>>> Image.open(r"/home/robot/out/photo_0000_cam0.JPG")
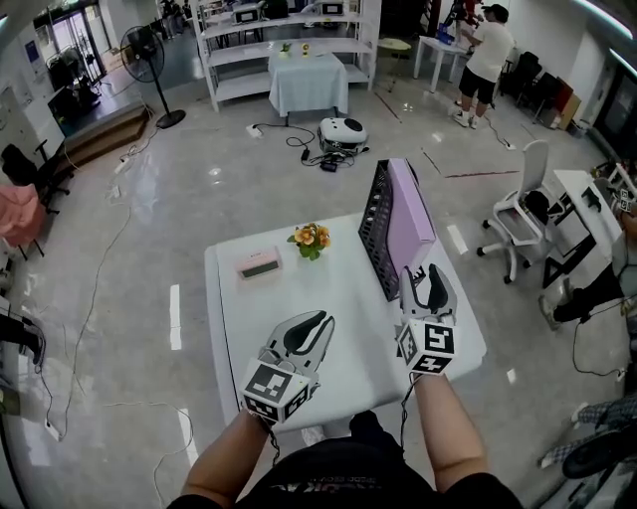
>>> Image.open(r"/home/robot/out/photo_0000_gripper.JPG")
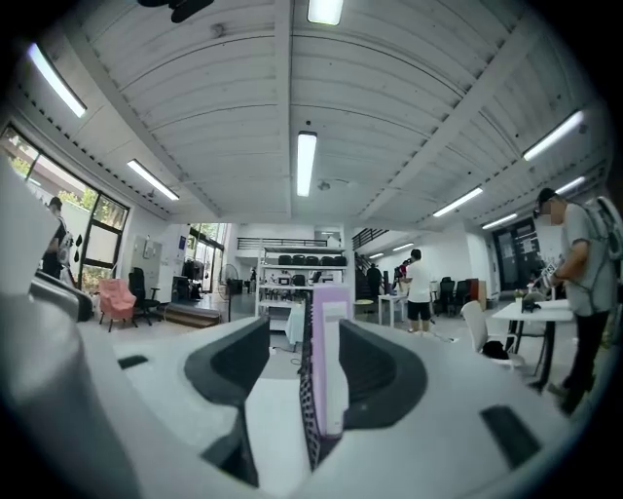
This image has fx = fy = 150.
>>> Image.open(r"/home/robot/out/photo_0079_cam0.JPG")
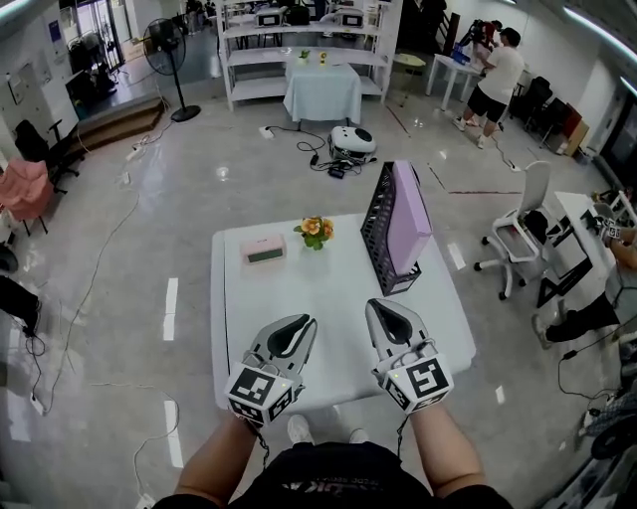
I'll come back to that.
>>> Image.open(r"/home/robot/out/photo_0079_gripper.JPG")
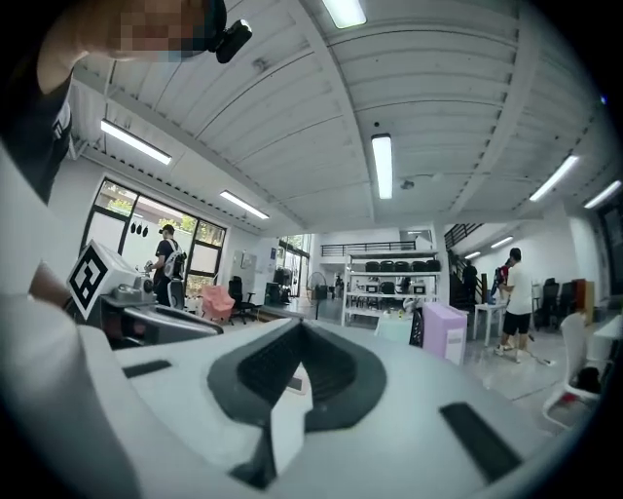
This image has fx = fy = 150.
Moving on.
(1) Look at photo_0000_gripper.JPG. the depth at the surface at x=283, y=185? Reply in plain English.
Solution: About 266 cm from the camera.
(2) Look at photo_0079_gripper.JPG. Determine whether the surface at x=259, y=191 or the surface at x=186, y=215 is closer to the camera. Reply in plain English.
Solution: The closer one is the surface at x=259, y=191.
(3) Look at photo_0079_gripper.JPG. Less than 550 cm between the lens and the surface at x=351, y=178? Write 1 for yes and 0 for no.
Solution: 1
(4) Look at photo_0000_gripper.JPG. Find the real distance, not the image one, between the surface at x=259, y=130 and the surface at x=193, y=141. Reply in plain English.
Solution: Around 100 cm.
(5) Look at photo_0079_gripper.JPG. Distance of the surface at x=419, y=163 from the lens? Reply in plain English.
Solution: It's 163 cm away.
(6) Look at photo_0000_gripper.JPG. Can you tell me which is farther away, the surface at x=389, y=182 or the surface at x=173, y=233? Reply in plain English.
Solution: I think the surface at x=173, y=233.
